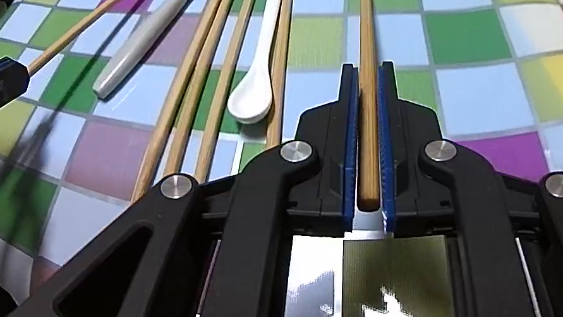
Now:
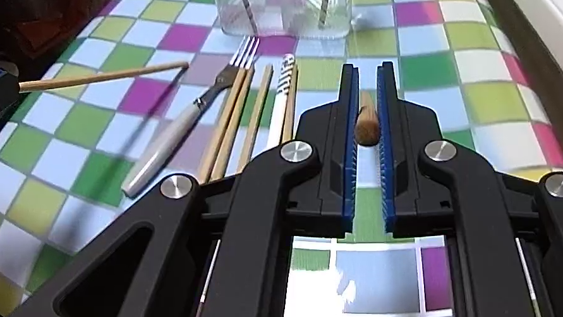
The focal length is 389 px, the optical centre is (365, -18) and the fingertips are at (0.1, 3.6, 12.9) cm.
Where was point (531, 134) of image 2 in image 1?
[557, 16]
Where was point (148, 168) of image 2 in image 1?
[124, 62]
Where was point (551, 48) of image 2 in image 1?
out of view
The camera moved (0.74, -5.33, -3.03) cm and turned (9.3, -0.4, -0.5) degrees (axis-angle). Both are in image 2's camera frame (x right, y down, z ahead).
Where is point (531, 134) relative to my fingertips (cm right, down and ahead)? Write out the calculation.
In image 1: (557, 16)
Lens distortion: too large to triangulate
Depth ≈ 26.3 cm
Right of the camera ≈ 12.7 cm
Down from the camera ≈ 11.7 cm
Offset = (right, down, depth) − fingertips = (12.7, 11.7, 26.3) − (0.1, 3.6, 12.9) = (12.6, 8.1, 13.4) cm
Between the fingers? no
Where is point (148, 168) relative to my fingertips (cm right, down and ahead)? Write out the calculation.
In image 1: (124, 62)
Lens distortion: too large to triangulate
Depth ≈ 22.5 cm
Right of the camera ≈ -15.8 cm
Down from the camera ≈ 13.4 cm
Offset = (right, down, depth) − fingertips = (-15.8, 13.4, 22.5) − (0.1, 3.6, 12.9) = (-15.9, 9.8, 9.6) cm
Between the fingers? no
